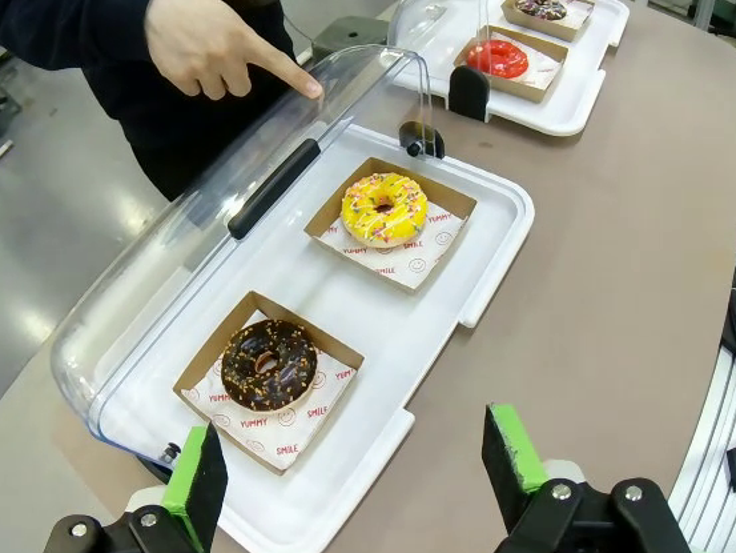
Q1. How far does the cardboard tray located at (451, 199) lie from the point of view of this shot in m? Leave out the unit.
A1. 0.518

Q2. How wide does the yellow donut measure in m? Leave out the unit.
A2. 0.090

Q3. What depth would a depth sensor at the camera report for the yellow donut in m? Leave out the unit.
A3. 0.532

